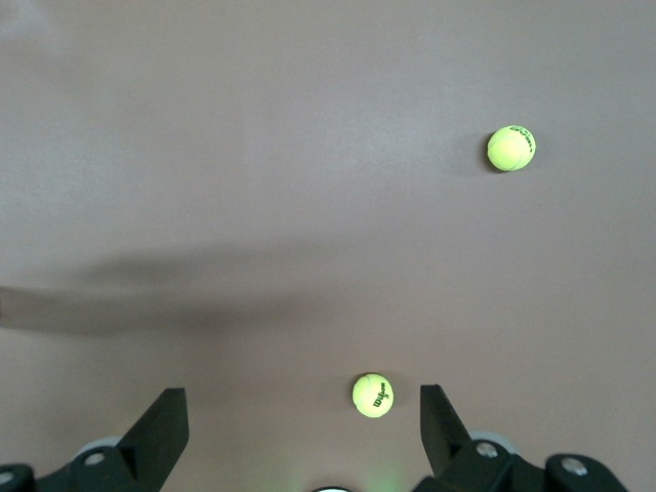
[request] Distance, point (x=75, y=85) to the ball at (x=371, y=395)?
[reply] 684 millimeters
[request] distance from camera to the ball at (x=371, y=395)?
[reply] 640 millimeters
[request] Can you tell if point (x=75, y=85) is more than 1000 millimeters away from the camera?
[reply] no
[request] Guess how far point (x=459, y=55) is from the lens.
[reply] 605 millimeters
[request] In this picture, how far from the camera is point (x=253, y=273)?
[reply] 670 millimeters
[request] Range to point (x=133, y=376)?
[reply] 706 millimeters
